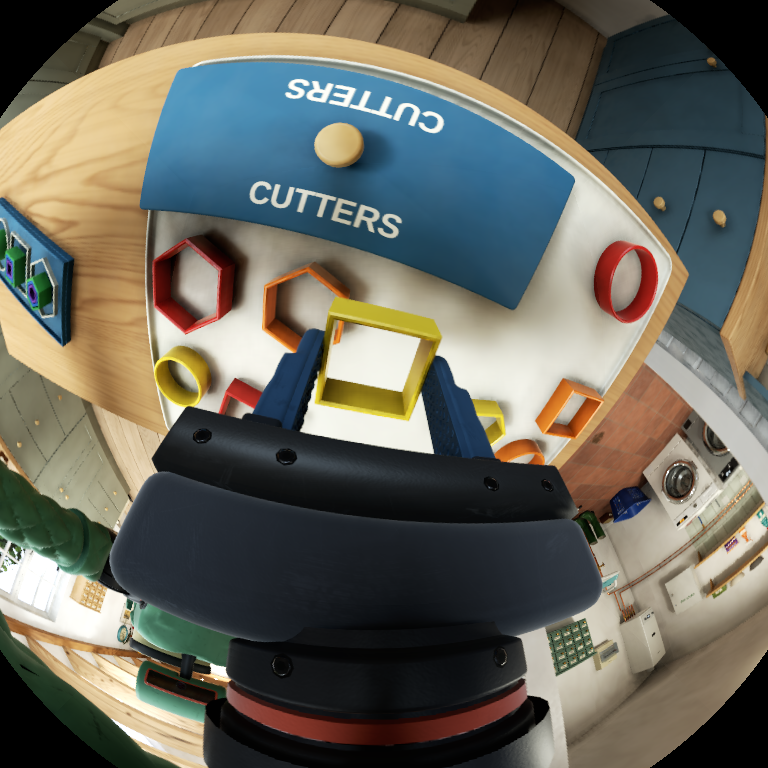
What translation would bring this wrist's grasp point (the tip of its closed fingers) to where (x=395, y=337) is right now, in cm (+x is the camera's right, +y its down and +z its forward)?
(1.5, -2.7, 9.7)

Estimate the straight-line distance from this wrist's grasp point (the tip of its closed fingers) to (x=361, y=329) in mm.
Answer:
98

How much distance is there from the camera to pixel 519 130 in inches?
5.54

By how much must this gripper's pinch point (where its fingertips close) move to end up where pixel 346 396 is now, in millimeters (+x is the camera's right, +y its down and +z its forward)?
(-17, 22, 12)

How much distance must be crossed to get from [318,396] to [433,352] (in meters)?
0.066

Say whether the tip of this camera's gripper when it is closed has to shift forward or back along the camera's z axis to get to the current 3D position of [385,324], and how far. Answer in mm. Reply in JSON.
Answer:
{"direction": "back", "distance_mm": 22}

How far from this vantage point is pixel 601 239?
0.621ft

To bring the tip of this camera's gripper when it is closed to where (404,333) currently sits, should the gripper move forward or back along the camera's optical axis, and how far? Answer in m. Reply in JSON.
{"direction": "back", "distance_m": 0.020}

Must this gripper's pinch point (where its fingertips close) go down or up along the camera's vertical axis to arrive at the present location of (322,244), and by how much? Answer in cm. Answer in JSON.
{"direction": "up", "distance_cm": 9.6}

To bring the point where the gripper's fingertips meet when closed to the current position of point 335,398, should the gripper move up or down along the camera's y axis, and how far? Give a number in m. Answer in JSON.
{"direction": "down", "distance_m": 0.022}

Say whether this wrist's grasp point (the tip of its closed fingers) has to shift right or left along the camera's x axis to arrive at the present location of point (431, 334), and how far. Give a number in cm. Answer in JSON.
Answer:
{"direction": "right", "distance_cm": 2.8}

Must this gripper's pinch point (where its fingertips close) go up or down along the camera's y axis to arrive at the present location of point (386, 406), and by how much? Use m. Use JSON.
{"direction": "down", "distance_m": 0.027}

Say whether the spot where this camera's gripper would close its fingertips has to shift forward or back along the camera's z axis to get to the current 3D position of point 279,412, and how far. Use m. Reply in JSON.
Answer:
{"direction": "back", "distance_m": 0.067}

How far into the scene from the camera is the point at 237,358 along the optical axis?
0.254 metres

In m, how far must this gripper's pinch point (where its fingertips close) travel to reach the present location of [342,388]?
0.031

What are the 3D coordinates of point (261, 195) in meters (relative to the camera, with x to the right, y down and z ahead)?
(-0.082, -0.126, 0.146)

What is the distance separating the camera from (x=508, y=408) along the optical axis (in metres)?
0.301

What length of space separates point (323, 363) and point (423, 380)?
0.053m

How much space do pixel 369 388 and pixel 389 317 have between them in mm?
54

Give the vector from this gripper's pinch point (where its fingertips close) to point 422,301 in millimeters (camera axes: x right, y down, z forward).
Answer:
(38, -56, 78)
